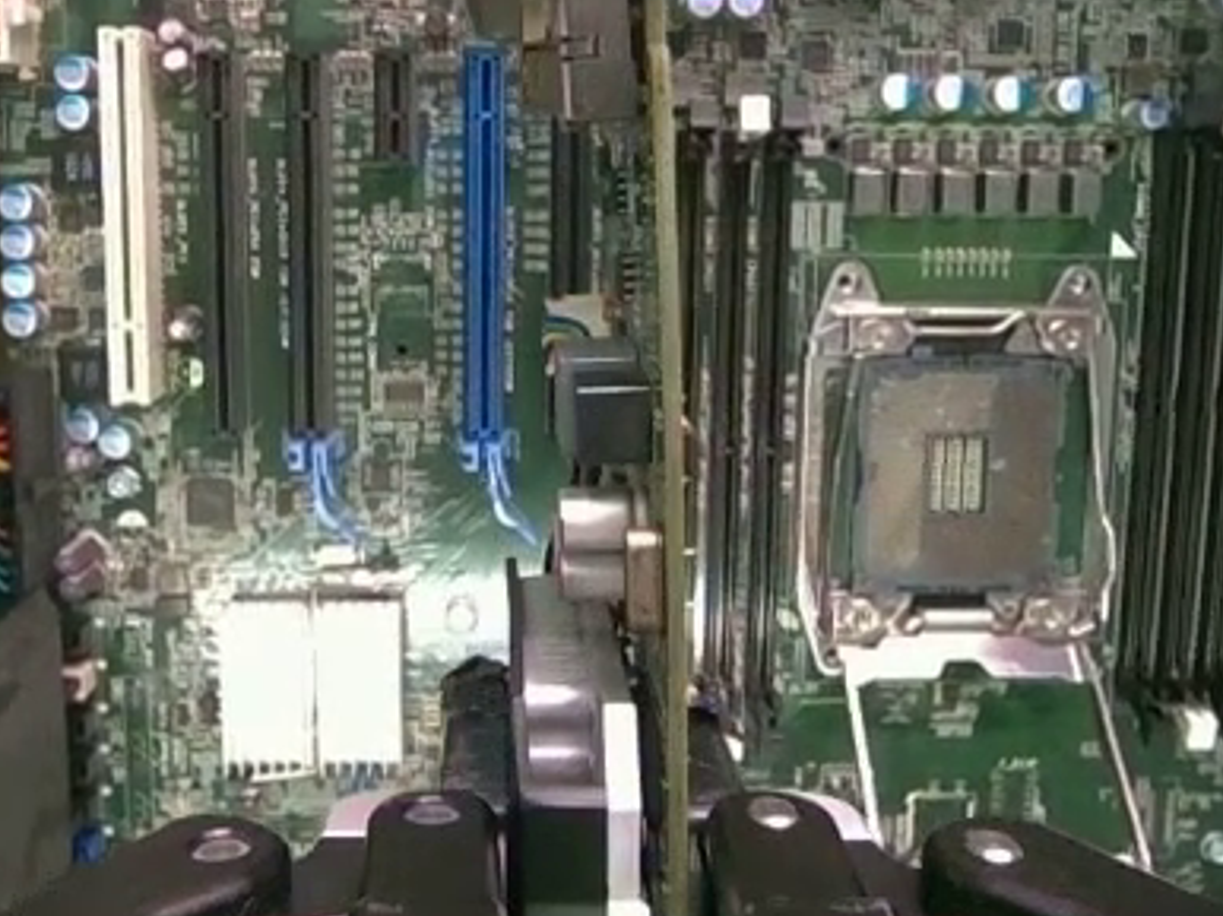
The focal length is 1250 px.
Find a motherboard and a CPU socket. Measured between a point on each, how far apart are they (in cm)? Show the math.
Motherboard: pixel (1012, 122), depth ≈ 29.4 cm
CPU socket: pixel (955, 540), depth ≈ 30.5 cm
Offset in the image plane ≈ 10.1 cm
Depth offset = 30.5 - 29.4 = 1.1 cm
Total distance = √(offset in the image plane² + depth offset²) = √(10.1² + 1.1²) = 10.2 cm
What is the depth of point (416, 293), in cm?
29.8
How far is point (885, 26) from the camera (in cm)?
29.2
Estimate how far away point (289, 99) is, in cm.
28.7
